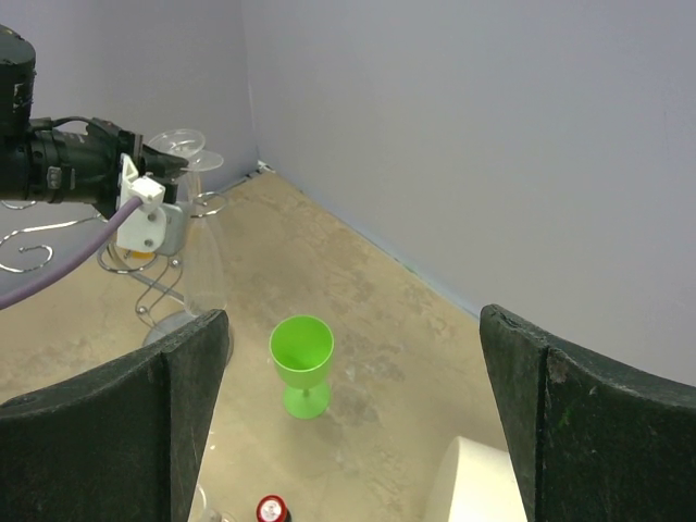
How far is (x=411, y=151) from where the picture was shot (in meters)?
0.728

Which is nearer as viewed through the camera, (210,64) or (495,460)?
(495,460)

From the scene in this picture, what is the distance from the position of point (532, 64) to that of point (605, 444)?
0.554 meters

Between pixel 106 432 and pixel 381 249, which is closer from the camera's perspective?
pixel 106 432

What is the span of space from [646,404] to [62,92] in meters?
0.884

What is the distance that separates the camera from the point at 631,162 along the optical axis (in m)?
0.496

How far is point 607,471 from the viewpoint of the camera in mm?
76

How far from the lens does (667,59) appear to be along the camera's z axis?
42.8cm

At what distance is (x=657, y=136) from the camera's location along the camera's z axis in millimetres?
465

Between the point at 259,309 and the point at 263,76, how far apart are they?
50.0 centimetres

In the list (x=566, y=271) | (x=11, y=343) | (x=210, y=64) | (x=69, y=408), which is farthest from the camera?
(x=210, y=64)

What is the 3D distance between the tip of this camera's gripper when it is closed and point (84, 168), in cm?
28.8

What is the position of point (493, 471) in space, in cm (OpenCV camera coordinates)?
(12.8, 19.0, 39.3)

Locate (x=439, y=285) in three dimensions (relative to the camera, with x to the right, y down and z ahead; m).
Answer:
(0.166, 0.037, 0.840)

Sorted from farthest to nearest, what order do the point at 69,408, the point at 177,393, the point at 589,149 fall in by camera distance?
1. the point at 589,149
2. the point at 177,393
3. the point at 69,408

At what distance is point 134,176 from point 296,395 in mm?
452

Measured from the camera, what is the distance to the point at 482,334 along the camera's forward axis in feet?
0.493

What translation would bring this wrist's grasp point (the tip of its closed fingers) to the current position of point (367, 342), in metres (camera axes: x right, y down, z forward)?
(0.022, 0.117, 0.602)

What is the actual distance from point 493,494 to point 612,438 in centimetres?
35.0

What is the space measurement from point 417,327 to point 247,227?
425 millimetres

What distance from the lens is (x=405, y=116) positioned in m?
0.700

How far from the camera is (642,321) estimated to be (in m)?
0.586

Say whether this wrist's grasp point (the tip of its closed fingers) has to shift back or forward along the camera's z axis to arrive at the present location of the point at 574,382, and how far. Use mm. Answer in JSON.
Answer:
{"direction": "back", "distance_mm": 64}

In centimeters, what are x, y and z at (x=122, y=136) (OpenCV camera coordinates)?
(-18.5, -10.3, 33.5)

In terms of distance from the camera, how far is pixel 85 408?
0.073 metres

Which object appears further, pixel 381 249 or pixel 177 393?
pixel 381 249

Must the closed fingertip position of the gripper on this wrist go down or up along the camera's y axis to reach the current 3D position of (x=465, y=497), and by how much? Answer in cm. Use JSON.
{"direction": "down", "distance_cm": 18.4}
